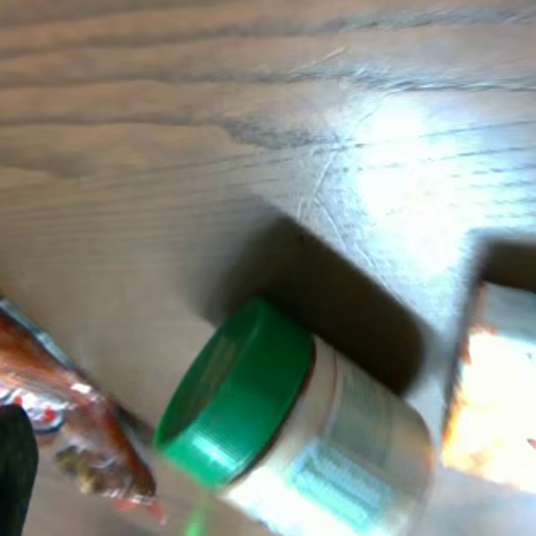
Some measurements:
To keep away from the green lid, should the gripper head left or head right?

Right.

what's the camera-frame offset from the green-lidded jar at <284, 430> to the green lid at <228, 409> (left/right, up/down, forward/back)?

Left by 1.7 centimeters / up by 0.7 centimeters / back by 0.2 centimeters.

